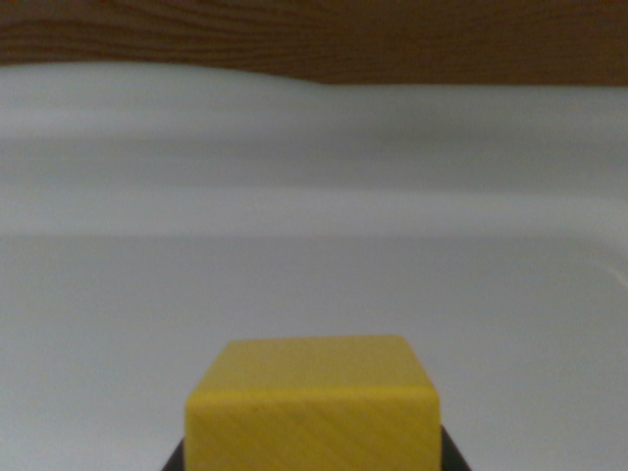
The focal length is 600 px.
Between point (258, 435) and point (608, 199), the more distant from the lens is point (608, 199).
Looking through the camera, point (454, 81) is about 12.3 in away.
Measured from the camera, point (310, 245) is 12.1 in away.
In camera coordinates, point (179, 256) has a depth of 12.1 in.
